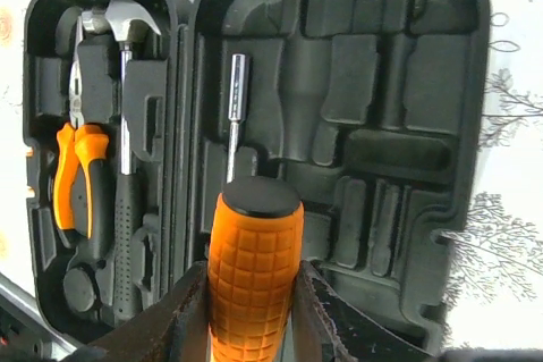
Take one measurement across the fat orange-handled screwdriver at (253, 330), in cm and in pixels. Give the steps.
True size ~ 2.2 cm
Edges: (210, 326), (282, 333)
Size in pixels = sqrt((282 - 210)**2 + (333 - 326)**2) = 72 px
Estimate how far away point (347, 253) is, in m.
0.211
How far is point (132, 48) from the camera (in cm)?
26.8
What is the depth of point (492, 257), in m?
0.201
